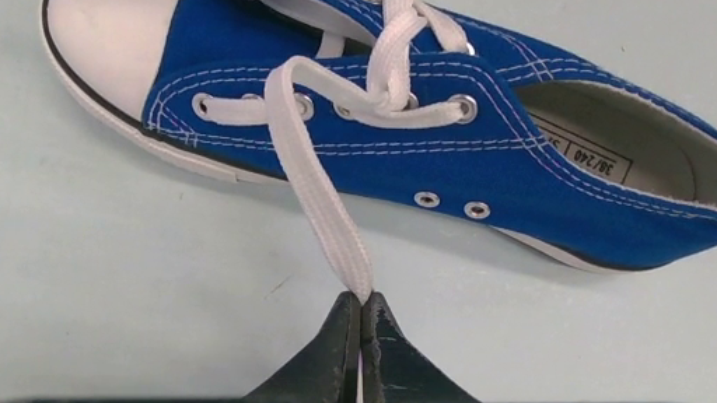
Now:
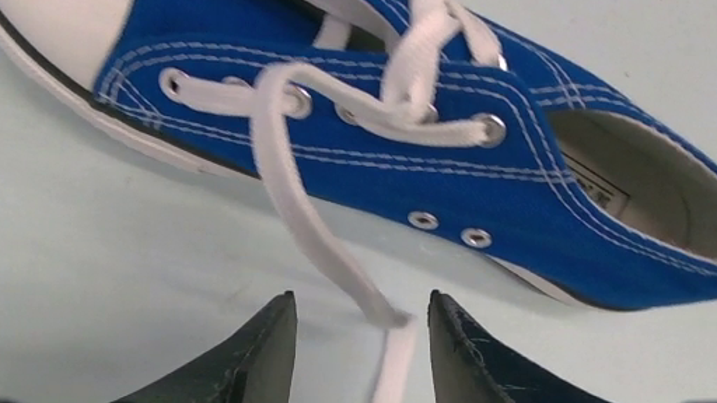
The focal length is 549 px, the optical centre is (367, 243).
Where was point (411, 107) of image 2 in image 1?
[391, 96]
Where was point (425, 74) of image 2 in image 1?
[399, 67]
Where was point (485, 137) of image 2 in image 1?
[461, 115]
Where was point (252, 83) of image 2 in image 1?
[263, 95]
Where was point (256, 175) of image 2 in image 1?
[283, 176]
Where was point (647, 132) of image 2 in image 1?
[618, 93]
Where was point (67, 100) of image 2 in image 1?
[125, 132]
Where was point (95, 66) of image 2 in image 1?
[142, 100]
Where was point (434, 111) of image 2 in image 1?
[413, 97]
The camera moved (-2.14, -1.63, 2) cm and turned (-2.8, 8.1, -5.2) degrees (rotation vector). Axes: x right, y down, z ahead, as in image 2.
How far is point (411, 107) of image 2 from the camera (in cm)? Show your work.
In image 1: (391, 96)
Lens distortion: small
Corrected for the turn = (391, 96) rotated by (2.8, -8.1, 5.2) degrees = (328, 66)
Parallax in x = 328 - 411 = -83 px
Pixels from centre = 328 - 367 = -39 px
Depth = (focal length * move right - pixels from centre * move ahead) / parallax = (549 * (-2.14) - (-39) * 2) / (-83) = (-1174.86 - (-78)) / (-83) = -1096.86 / (-83) = 13.2 cm
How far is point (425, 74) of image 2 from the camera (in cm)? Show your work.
In image 1: (399, 67)
Lens distortion: small
Corrected for the turn = (399, 67) rotated by (2.8, -8.1, 5.2) degrees = (339, 37)
Parallax in x = 339 - 425 = -86 px
Pixels from centre = 339 - 367 = -28 px
Depth = (focal length * move right - pixels from centre * move ahead) / parallax = (549 * (-2.14) - (-28) * 2) / (-86) = (-1174.86 - (-56)) / (-86) = -1118.86 / (-86) = 13.0 cm
